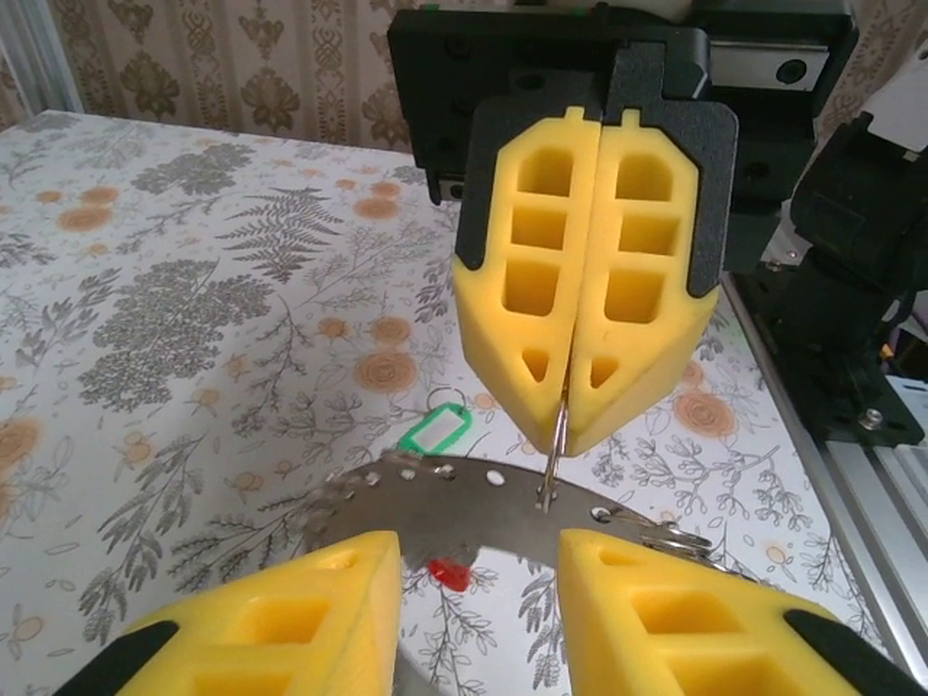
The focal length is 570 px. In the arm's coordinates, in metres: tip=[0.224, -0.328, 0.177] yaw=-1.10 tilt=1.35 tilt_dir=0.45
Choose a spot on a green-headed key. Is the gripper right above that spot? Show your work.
Green-headed key: at (435, 428)
Spot straight below the gripper: below the picture
Error right in the picture ~ -0.011 m
Error up in the picture ~ 0.172 m
Picture right, in the arm's axes = (cos(yaw), sin(yaw)) = (cos(-1.10), sin(-1.10)) = (0.454, -0.891)
Picture up, in the arm's axes = (-sin(yaw), cos(yaw)) = (0.891, 0.454)
Move = error right * picture right + error up * picture up = -0.011 * (0.454, -0.891) + 0.172 * (0.891, 0.454) = (0.148, 0.088) m
Goal = tip + move = (0.224, -0.328) + (0.148, 0.088) = (0.372, -0.240) m
Length of the move = sqrt(0.148**2 + 0.088**2) = 0.172 m
Lined up (within 0.02 m)? 0.172 >= 0.02, so no
